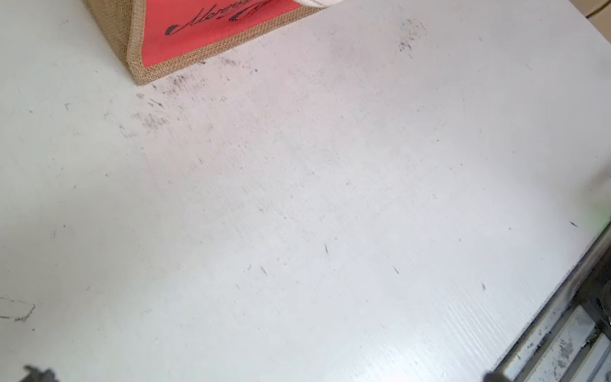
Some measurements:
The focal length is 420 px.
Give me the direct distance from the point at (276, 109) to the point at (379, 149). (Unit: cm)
11.0 cm
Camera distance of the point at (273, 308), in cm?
34.7 cm
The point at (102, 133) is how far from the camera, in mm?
350 mm
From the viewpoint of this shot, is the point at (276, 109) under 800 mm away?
yes
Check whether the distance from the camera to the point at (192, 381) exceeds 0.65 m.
no
